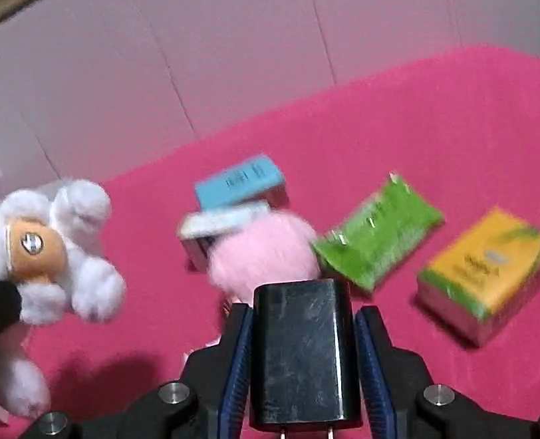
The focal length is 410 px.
What's the spatial distance between point (378, 247) and the blue box @ (239, 179), in centimetres? 14.3 centimetres
Could you work out the distance between the green packet @ (376, 232) and the yellow-green tissue pack @ (485, 272), in centimetres? 8.0 centimetres
Measured from the camera, is the yellow-green tissue pack @ (485, 272) farther than the green packet @ (376, 232)? (Y/N) N
What is the depth value of the blue box @ (239, 179), in centimetres? 34.7 centimetres
For this image, determine the depth of the black plug adapter @ (302, 354). Measure in centimetres. 10.4 centimetres
Is the pink fluffy ball @ (260, 259) less than 10 centimetres away from where the picture was taken? (Y/N) N
